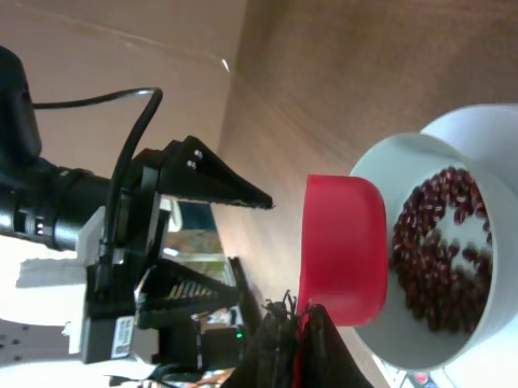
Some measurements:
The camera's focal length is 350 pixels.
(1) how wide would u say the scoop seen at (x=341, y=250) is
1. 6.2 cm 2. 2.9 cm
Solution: 2. 2.9 cm
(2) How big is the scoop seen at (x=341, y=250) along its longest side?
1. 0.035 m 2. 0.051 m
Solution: 2. 0.051 m
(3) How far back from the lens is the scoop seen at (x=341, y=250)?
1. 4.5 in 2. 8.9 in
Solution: 1. 4.5 in
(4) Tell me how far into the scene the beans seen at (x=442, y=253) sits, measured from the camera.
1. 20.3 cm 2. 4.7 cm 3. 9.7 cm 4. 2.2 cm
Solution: 1. 20.3 cm
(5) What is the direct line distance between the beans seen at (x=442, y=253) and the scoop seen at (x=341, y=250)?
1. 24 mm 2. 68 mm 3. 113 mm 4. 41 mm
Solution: 3. 113 mm
